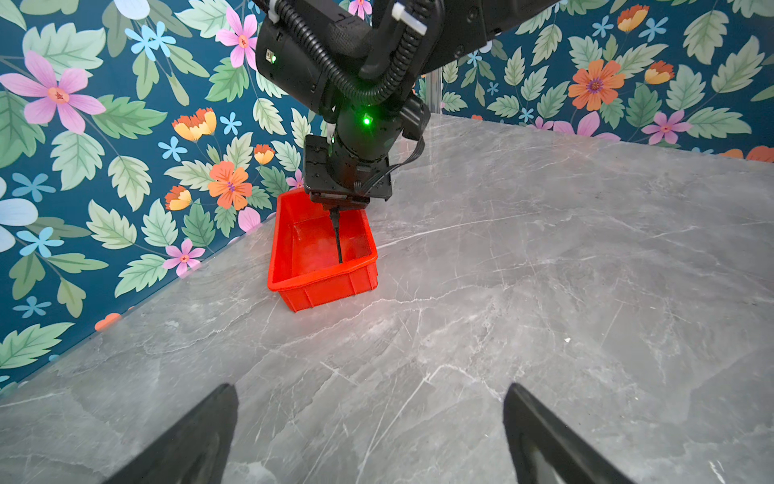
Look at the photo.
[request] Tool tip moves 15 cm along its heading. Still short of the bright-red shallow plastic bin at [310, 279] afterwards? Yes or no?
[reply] yes
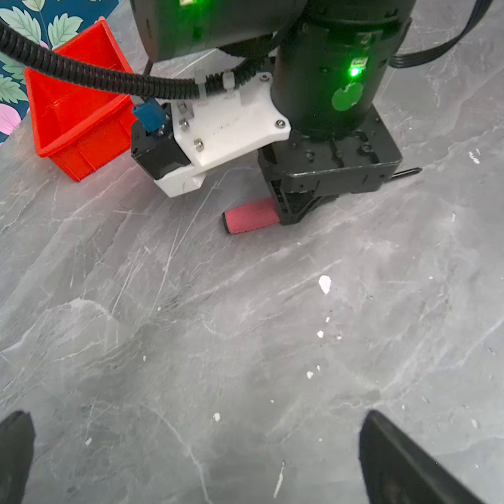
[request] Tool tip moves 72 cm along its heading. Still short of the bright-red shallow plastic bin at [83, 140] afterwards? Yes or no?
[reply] no
